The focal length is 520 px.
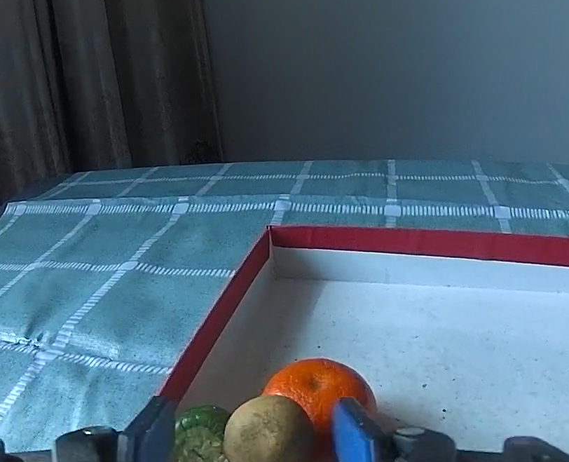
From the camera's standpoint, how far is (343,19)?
1069mm

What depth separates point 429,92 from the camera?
105.8 centimetres

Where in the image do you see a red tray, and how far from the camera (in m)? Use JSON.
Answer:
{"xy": [514, 249], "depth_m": 0.287}

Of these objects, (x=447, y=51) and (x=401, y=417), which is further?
(x=447, y=51)

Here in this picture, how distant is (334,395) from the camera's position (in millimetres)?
179

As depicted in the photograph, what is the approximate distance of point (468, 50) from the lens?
984mm

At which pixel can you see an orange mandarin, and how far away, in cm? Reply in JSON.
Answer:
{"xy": [319, 391], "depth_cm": 18.0}

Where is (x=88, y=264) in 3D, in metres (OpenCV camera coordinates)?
(-0.144, 0.023, 0.367)

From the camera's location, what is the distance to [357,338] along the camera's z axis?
0.260 m

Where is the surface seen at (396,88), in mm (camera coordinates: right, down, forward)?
(243, -309, 1083)

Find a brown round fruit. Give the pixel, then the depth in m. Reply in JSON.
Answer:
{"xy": [269, 440], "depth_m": 0.146}

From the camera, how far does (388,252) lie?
0.997 feet

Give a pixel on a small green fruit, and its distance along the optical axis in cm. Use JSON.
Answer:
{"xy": [202, 444], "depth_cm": 16.5}

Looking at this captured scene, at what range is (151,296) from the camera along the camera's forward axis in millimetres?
320

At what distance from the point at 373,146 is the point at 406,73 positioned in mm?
185

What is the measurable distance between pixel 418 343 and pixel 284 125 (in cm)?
102.3

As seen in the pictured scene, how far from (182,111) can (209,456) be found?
3.671 feet

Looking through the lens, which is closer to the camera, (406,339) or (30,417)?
(30,417)

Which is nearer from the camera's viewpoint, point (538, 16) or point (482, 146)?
point (538, 16)

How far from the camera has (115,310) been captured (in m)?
0.304

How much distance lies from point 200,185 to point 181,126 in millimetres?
721
